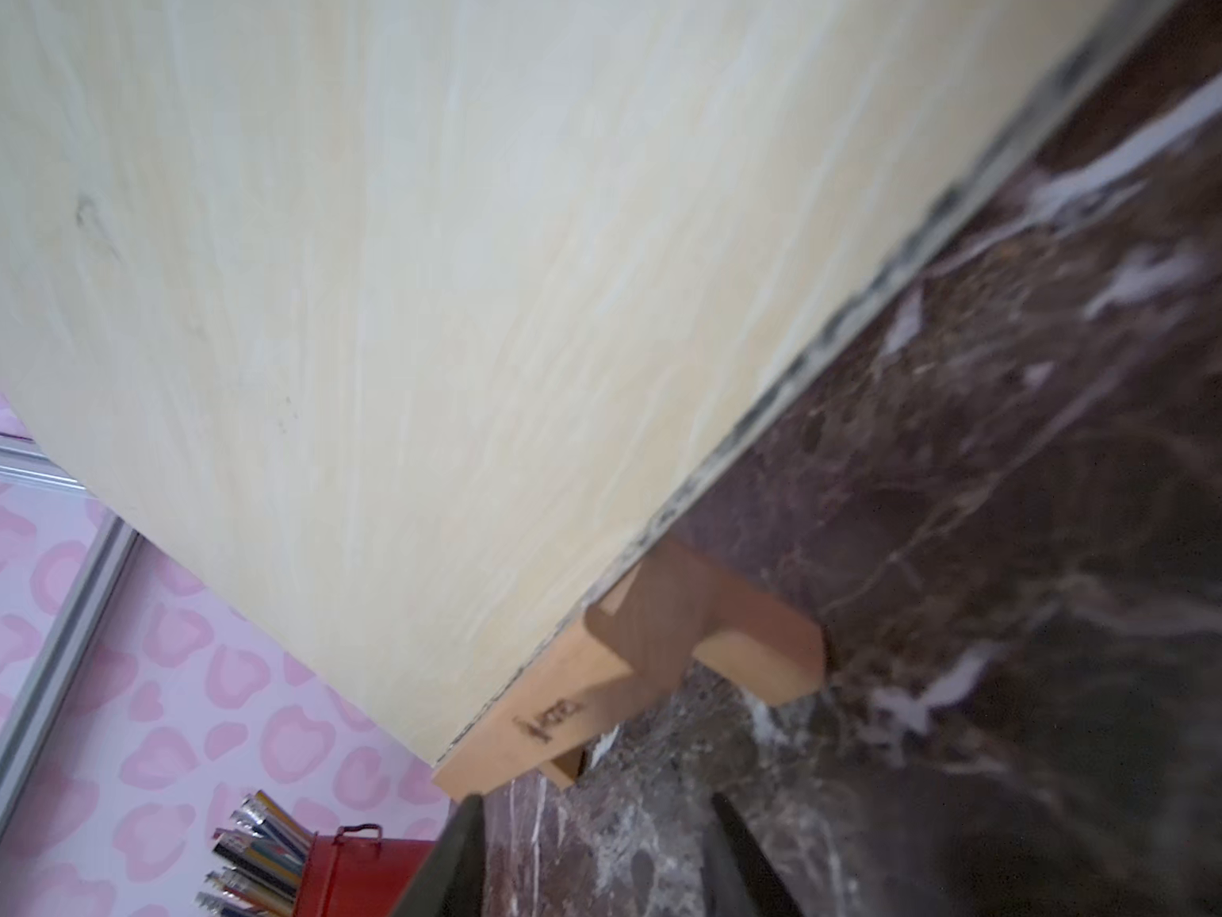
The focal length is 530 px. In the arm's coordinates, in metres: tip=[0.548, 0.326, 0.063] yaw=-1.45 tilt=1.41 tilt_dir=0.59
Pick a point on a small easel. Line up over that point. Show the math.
Small easel: pixel (591, 666)
Spot straight below the gripper: (836, 780)
Offset right in the image ~ 0.013 m, after correcting for the viewing angle (in raw pixels, the point is left of the landing spot)
Offset up in the image ~ 0.013 m
Image right, in the arm's axes = (cos(yaw), sin(yaw)) = (cos(-1.45), sin(-1.45)) = (0.121, -0.993)
Image up, in the arm's axes = (-sin(yaw), cos(yaw)) = (0.993, 0.121)
Move = offset right * image right + offset up * image up = 0.013 * (0.121, -0.993) + 0.013 * (0.993, 0.121) = (0.014, -0.011) m
Goal = tip + move = (0.548, 0.326) + (0.014, -0.011) = (0.562, 0.315) m
Length of the move = sqrt(0.014**2 + (-0.011)**2) = 0.018 m
Lined up before moving (within 0.02 m)? 0.018 < 0.02, so yes
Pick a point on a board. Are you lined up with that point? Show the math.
Board: pixel (384, 270)
Spot straight below the gripper: (836, 780)
Offset right in the image ~ 0.041 m, after correcting for the viewing angle (in raw pixels, the point is left of the landing spot)
Offset up in the image ~ 0.056 m
Image right, in the arm's axes = (cos(yaw), sin(yaw)) = (cos(-1.45), sin(-1.45)) = (0.121, -0.993)
Image up, in the arm's axes = (-sin(yaw), cos(yaw)) = (0.993, 0.121)
Move = offset right * image right + offset up * image up = 0.041 * (0.121, -0.993) + 0.056 * (0.993, 0.121) = (0.061, -0.034) m
Goal = tip + move = (0.548, 0.326) + (0.061, -0.034) = (0.609, 0.292) m
Length of the move = sqrt(0.061**2 + (-0.034)**2) = 0.070 m
Lined up (within 0.02 m)? 0.070 >= 0.02, so no
